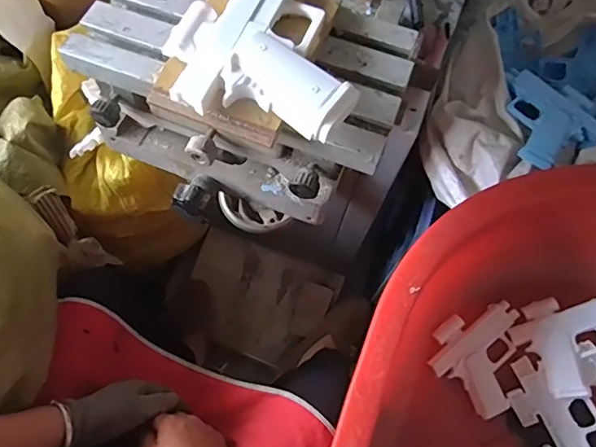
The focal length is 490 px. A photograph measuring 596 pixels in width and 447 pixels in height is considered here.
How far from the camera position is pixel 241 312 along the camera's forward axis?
1.070m

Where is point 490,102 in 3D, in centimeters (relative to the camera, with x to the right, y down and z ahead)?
(25.8, -16.3, 68.2)

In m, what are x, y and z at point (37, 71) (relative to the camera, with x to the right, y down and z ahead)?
(-0.432, -0.252, 0.790)

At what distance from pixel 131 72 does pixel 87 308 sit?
1.243 ft

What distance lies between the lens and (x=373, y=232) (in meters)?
1.192

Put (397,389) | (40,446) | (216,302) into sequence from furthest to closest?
(216,302) → (397,389) → (40,446)

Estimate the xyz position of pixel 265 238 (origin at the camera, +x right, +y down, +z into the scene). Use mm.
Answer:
(-75, 35, 1106)

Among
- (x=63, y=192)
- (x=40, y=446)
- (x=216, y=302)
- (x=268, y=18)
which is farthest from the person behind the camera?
(x=216, y=302)

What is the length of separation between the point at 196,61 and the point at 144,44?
0.062 metres

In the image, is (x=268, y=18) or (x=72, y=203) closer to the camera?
(x=268, y=18)

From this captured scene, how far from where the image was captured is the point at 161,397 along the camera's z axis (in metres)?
0.564

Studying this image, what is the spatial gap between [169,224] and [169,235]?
0.046m

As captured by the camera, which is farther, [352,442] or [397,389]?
[397,389]

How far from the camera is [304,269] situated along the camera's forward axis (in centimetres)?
108.2

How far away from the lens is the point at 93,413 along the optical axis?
0.508 meters

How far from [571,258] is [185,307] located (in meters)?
0.737

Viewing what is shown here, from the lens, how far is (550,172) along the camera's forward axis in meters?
0.605

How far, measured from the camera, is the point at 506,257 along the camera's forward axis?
66.3 centimetres

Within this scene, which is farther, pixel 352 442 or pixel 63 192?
pixel 63 192

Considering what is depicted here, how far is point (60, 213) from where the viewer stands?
69.9 cm

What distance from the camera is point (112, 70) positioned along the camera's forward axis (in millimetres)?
340

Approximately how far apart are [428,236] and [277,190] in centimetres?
26.0

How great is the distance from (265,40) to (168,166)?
13.7cm
